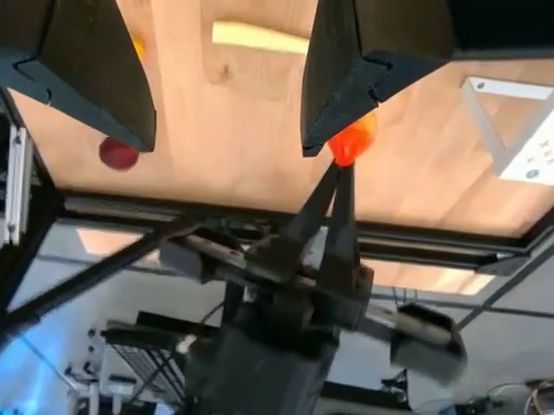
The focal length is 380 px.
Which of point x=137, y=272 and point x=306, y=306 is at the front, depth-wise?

Point x=306, y=306

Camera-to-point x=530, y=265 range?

About 218.9 cm

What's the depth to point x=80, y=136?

About 47.4 cm

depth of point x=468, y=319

About 273.5 cm

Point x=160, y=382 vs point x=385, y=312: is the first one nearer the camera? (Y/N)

N

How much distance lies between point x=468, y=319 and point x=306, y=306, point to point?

About 297.0 cm

